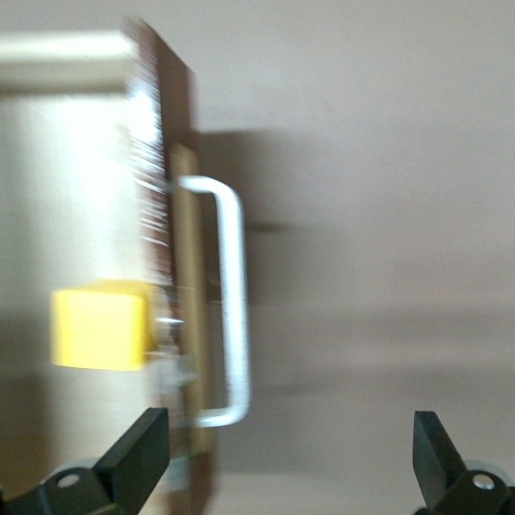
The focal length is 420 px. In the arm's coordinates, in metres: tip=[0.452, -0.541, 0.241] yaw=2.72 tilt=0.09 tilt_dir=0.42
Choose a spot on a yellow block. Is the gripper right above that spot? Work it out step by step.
Yellow block: pixel (99, 319)
Going straight down, the gripper lands at: (324, 284)
Gap right in the image ~ -0.120 m
Gap up in the image ~ 0.020 m, after correcting for the viewing angle (in raw pixels, the point is below the landing spot)
Image right, in the arm's axes = (cos(yaw), sin(yaw)) = (cos(2.72), sin(2.72)) = (-0.912, 0.409)
Image up, in the arm's axes = (-sin(yaw), cos(yaw)) = (-0.409, -0.912)
Move = gap right * image right + gap up * image up = -0.120 * (-0.912, 0.409) + 0.020 * (-0.409, -0.912) = (0.101, -0.067) m
Goal = tip + move = (0.452, -0.541) + (0.101, -0.067) = (0.553, -0.608) m
Length of the move = sqrt(0.101**2 + (-0.067)**2) = 0.121 m
Lined up (within 0.02 m)? 0.121 >= 0.02, so no
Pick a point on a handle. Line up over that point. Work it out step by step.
Handle: pixel (237, 311)
Going straight down, the gripper lands at: (324, 284)
Gap right in the image ~ -0.049 m
Gap up in the image ~ 0.014 m, after correcting for the viewing angle (in raw pixels, the point is below the landing spot)
Image right, in the arm's axes = (cos(yaw), sin(yaw)) = (cos(2.72), sin(2.72)) = (-0.912, 0.409)
Image up, in the arm's axes = (-sin(yaw), cos(yaw)) = (-0.409, -0.912)
Move = gap right * image right + gap up * image up = -0.049 * (-0.912, 0.409) + 0.014 * (-0.409, -0.912) = (0.039, -0.033) m
Goal = tip + move = (0.452, -0.541) + (0.039, -0.033) = (0.491, -0.574) m
Length of the move = sqrt(0.039**2 + (-0.033)**2) = 0.051 m
Lined up before the move (within 0.02 m)? 0.051 >= 0.02, so no
